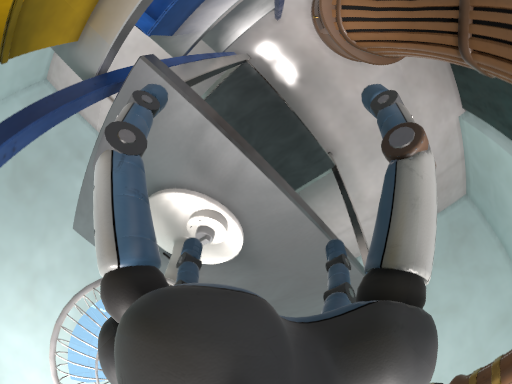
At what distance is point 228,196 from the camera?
33.1 centimetres

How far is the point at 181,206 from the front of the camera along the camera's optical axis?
32.6 cm

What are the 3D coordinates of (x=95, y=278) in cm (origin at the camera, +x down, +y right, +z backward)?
(56.6, -105.0, -99.5)

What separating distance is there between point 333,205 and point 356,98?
38.47 inches

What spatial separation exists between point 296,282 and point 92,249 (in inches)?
53.49

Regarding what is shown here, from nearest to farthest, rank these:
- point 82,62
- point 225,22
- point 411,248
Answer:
point 411,248 → point 82,62 → point 225,22

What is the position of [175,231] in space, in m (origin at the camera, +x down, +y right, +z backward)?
(0.070, -0.143, -0.346)

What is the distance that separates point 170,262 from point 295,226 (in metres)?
0.226

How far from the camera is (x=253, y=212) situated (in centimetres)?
34.9

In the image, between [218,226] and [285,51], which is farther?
[285,51]

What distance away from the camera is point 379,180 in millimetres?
1604

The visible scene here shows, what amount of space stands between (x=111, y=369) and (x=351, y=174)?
1.783 m

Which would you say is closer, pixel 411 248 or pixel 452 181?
pixel 411 248

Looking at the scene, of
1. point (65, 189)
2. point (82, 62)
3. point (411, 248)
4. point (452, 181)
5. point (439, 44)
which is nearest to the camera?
point (411, 248)

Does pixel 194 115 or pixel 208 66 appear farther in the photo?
pixel 208 66

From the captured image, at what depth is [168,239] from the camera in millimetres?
365

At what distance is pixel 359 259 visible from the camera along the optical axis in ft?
7.456

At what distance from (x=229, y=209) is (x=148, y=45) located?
1450 millimetres

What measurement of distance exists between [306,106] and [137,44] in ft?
4.260

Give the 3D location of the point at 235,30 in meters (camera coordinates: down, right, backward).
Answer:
(-0.785, -0.100, -0.796)

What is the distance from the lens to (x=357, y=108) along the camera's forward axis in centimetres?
125.7

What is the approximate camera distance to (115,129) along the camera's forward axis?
0.234 feet

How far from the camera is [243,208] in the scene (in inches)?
13.59
